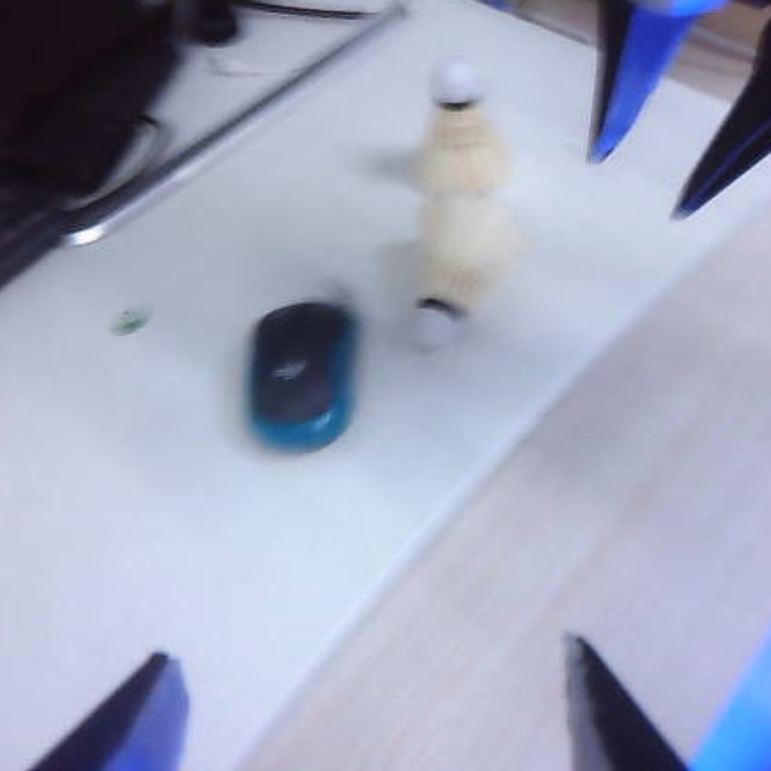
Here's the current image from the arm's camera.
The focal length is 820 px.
[request] Would it be wrong to say the gripper is to the left of the mouse in the wrist camera image?
[reply] yes
[request] To pass between the mouse and the badminton ball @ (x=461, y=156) without going around either, which side of the mouse should the fingers skim past, left or right?
[reply] right
